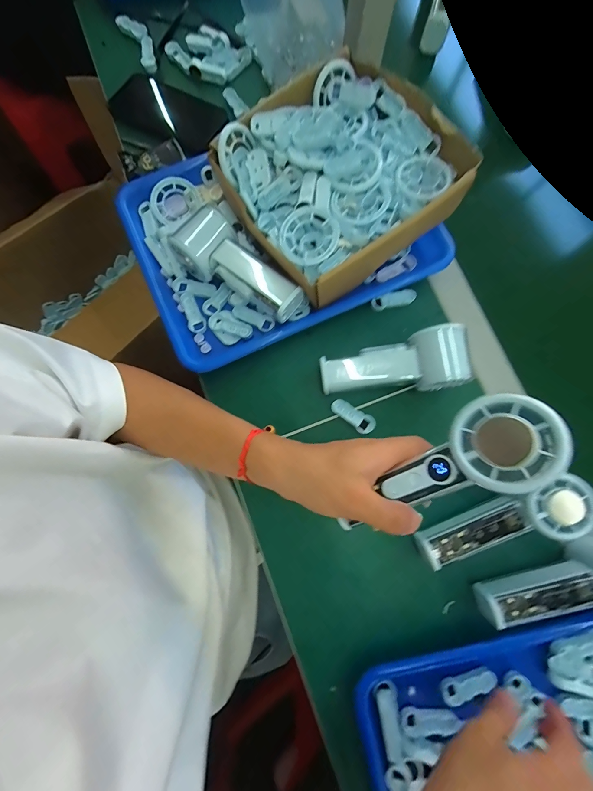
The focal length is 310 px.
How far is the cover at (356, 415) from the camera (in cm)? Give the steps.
Opposite edges: (334, 400), (373, 431)
Actual size ≈ 5.5 cm
Size in the image = √((373 − 334)² + (431 − 400)²) = 50 px
Distance = focal length × actual size / size in the image = 310 × 5.5 / 50 = 34.1 cm
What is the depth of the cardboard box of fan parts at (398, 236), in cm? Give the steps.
Opposite edges: (255, 240), (428, 96)
Actual size ≈ 24.1 cm
Size in the image = √((428 − 255)² + (240 − 96)²) = 225 px
Distance = focal length × actual size / size in the image = 310 × 24.1 / 225 = 33.2 cm
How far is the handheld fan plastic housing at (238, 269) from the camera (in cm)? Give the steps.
Opposite edges: (184, 221), (287, 321)
Actual size ≈ 15.7 cm
Size in the image = √((287 − 184)² + (321 − 221)²) = 144 px
Distance = focal length × actual size / size in the image = 310 × 15.7 / 144 = 33.8 cm
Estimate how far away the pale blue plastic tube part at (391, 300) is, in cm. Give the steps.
Opposite edges: (371, 305), (417, 294)
Actual size ≈ 5.6 cm
Size in the image = √((417 − 371)² + (305 − 294)²) = 47 px
Distance = focal length × actual size / size in the image = 310 × 5.6 / 47 = 36.9 cm
